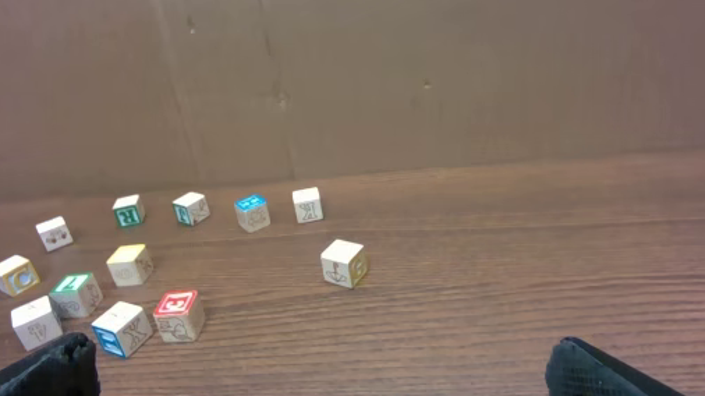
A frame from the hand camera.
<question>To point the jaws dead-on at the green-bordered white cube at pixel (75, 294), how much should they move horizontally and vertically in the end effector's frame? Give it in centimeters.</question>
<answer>left by 24.1 and down by 18.8</answer>
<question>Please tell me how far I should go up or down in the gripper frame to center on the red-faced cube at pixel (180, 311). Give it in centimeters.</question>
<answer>down by 16.8</answer>
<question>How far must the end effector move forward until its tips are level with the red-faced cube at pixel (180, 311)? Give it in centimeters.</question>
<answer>22.0</answer>
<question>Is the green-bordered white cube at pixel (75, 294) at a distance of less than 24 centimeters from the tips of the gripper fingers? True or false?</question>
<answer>False.</answer>
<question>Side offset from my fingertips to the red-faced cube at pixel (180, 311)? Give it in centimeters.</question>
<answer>left by 12.5</answer>
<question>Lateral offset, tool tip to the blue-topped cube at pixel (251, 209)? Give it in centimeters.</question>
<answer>left by 9.7</answer>
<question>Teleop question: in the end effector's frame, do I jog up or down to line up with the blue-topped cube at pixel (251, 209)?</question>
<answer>down</answer>
